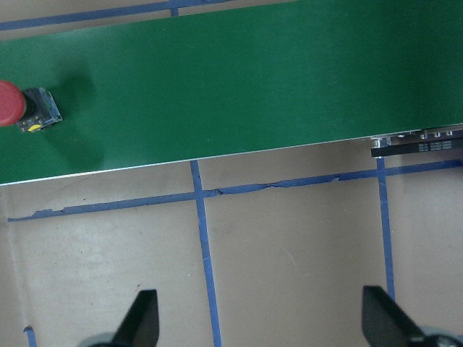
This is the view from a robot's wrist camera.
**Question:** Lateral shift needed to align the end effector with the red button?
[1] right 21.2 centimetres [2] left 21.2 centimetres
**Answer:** 2

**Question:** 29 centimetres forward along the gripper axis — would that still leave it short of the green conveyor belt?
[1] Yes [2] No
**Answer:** 2

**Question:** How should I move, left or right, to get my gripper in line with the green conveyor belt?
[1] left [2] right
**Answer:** 2

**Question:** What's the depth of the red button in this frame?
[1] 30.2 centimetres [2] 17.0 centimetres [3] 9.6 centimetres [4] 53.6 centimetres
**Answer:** 1

